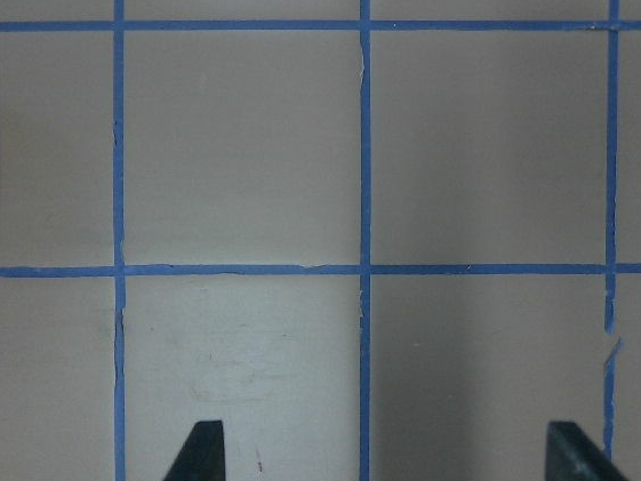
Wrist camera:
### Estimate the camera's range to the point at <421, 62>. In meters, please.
0.517

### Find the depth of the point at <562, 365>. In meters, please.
0.514

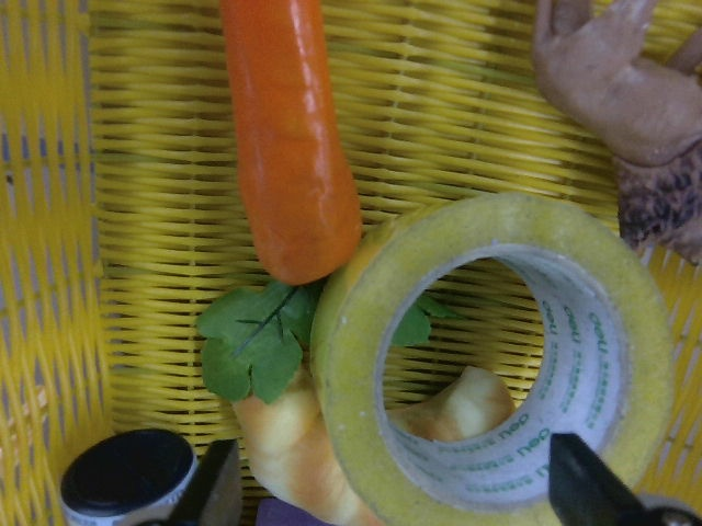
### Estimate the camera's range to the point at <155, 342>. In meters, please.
0.205

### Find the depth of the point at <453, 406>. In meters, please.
0.207

